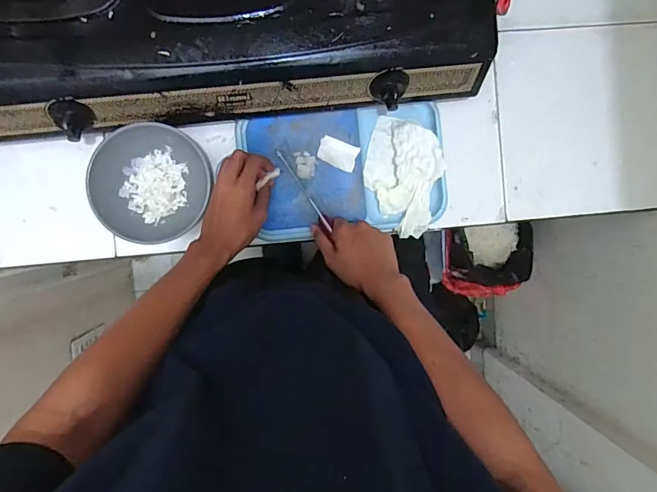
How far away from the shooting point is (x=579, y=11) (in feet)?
2.219

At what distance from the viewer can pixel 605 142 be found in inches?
28.08

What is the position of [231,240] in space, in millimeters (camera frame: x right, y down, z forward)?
(-120, -7, 551)

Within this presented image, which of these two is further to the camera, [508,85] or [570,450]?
[570,450]

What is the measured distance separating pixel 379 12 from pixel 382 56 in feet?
0.172

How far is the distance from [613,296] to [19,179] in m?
1.077

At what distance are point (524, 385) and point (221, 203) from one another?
1.052m

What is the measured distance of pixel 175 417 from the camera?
31.4cm

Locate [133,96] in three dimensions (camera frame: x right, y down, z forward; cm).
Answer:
(-24.8, -19.1, 55.3)

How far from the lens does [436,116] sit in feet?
2.159

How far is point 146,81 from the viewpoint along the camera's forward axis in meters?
0.539

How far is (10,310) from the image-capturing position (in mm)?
767

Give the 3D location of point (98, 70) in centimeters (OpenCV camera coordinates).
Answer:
(-28.0, -21.4, 52.7)

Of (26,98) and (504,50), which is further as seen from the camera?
(504,50)

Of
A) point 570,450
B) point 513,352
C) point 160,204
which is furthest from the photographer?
point 513,352

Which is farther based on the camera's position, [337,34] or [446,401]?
[337,34]

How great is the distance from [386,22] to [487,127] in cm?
24.7

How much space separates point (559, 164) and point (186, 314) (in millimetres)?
600

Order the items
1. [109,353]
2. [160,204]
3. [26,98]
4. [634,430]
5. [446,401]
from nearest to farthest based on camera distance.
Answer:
[109,353], [446,401], [26,98], [160,204], [634,430]

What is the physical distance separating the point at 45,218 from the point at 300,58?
1.462 feet

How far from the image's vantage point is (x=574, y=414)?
104.4 centimetres

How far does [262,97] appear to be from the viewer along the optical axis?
1.913 ft

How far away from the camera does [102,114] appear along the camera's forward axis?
1.880 ft
